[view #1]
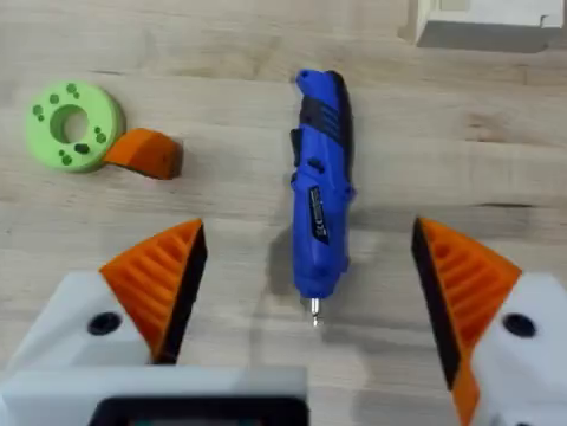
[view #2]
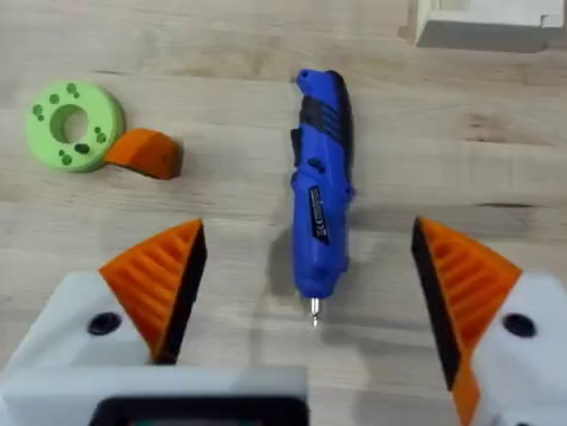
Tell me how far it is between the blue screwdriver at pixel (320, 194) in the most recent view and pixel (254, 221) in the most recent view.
7.9 centimetres
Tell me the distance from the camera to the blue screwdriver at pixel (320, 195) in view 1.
36.9 centimetres
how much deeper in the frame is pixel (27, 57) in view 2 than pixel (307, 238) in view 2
7.9 centimetres
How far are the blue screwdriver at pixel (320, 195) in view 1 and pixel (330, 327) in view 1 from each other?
12.6 centimetres
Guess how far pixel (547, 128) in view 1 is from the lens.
39.6 centimetres
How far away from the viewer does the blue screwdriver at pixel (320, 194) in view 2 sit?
36.9 centimetres
